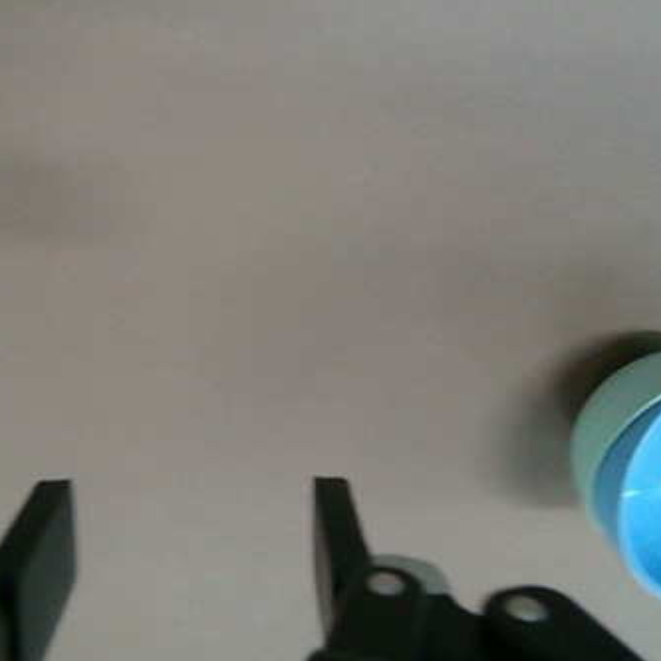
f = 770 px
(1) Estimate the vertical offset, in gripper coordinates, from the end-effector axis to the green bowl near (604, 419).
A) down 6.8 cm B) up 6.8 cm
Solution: A)
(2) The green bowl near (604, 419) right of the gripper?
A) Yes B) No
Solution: A)
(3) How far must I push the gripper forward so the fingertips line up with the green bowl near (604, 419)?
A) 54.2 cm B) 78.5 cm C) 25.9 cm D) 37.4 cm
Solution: C)
